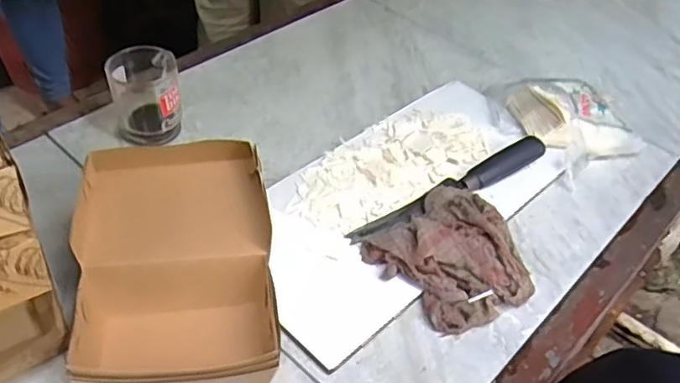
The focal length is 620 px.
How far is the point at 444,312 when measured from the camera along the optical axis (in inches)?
20.16

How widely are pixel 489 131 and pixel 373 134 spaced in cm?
13.5

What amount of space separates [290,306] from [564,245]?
0.895 feet

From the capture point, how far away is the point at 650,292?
133.7 cm

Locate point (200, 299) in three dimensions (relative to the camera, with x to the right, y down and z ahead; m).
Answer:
(-0.110, 0.085, 0.489)

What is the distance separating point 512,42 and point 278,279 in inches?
20.33

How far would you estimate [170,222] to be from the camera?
0.487 m

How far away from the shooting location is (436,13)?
892mm

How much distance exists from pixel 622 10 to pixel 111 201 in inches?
32.00

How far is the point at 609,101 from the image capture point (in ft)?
2.433

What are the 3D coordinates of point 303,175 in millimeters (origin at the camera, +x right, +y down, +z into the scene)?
(-36, -16, 618)

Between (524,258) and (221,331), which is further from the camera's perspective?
(524,258)

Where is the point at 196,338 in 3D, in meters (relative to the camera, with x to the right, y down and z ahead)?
(-0.111, 0.114, 0.481)

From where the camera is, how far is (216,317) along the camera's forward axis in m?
0.489

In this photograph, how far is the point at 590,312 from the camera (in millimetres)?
548

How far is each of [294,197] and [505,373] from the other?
0.804 ft

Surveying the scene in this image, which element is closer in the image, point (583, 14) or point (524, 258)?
point (524, 258)

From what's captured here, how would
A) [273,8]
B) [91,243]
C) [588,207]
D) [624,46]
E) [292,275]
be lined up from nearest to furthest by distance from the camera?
[91,243] → [292,275] → [588,207] → [624,46] → [273,8]

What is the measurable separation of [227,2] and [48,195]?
60.4 cm

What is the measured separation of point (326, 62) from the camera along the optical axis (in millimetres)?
791

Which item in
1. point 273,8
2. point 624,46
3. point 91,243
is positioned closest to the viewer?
point 91,243

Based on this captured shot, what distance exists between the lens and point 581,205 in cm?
64.1
